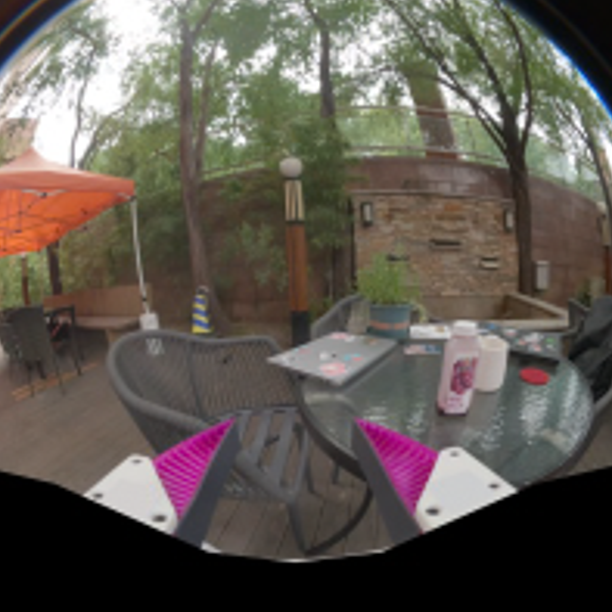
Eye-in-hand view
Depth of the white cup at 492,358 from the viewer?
44.0 cm
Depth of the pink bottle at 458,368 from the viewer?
38.4 cm
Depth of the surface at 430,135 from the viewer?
301.0 cm
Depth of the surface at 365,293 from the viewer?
87.9 cm
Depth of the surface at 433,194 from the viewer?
314.5 cm
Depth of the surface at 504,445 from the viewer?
28.1 cm
